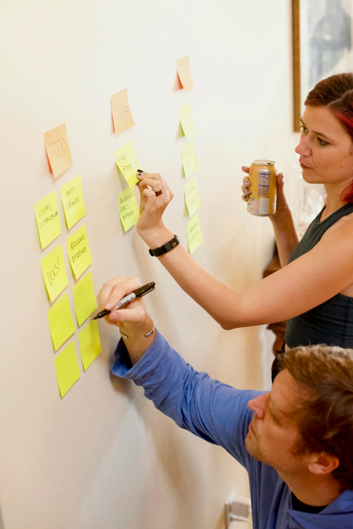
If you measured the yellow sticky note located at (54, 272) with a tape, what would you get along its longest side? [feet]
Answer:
0.3 ft
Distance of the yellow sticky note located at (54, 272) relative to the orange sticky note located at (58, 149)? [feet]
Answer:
0.7 ft
